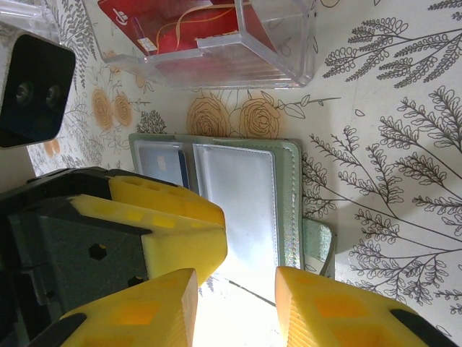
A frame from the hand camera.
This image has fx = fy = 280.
Sliding the red card at pixel (180, 25) over to the blue card at pixel (162, 165) would move it in the image in this vertical direction: down.
To come in line with the gripper, the blue card at pixel (162, 165) has to travel across the image to the right.
Looking at the red card at pixel (180, 25), you'd find the gripper off to the right in this shot.
Camera depth of the red card at pixel (180, 25) relative to the blue card at pixel (162, 165): closer.
